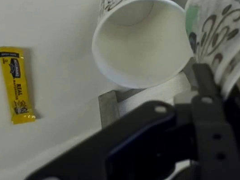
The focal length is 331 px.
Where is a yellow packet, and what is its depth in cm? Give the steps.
Pixel: (16, 84)
Edges: (5, 86), (27, 82)
Size in pixels = sqrt((27 - 5)^2 + (86 - 82)^2) = 22 px
Actual size ≈ 2.7 cm
Depth = focal length * actual size / size in pixels = 331 * 2.7 / 22 = 40.6 cm
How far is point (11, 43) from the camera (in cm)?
36.7
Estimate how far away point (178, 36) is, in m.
0.32
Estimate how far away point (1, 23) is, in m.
0.35
